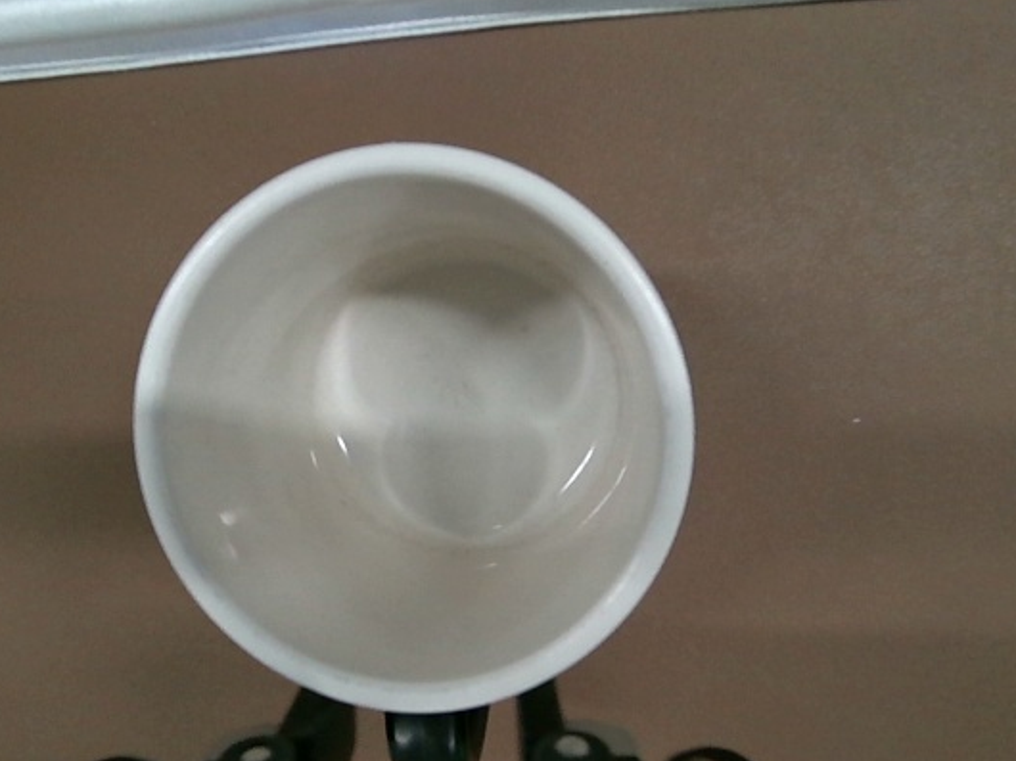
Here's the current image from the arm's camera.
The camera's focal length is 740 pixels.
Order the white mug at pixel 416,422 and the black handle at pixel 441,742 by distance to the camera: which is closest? The black handle is closer.
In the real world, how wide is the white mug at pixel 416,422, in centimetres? Close to 9.1 cm.
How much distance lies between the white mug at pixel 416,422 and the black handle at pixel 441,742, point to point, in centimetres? Somewhere around 8.6 cm.
